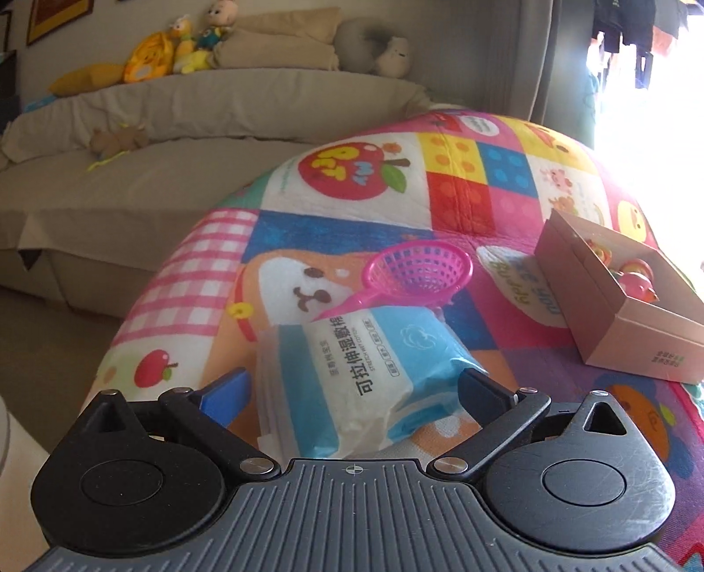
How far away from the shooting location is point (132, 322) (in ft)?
0.688

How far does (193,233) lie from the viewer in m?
0.299

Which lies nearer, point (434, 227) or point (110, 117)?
point (434, 227)

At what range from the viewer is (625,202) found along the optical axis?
48.6 centimetres

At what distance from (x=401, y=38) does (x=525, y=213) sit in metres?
0.996

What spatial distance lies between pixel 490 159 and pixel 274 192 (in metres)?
0.325

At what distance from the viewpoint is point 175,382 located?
0.529 feet

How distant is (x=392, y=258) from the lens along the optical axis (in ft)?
0.827

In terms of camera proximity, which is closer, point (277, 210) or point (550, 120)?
point (277, 210)

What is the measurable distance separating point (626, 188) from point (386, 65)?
89.1cm

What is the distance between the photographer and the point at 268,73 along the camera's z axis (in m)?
0.933

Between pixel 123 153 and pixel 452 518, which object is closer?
pixel 452 518

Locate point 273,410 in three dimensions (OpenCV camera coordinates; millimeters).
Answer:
(-34, 51, 132)

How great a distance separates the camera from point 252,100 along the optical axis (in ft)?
3.190

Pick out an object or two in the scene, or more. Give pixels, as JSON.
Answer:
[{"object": "pink toy sieve", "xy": [418, 275]}]

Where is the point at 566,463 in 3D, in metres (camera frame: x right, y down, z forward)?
(0.044, 0.036, 0.050)

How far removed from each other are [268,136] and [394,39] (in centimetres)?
60.8

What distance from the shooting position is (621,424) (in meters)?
0.062
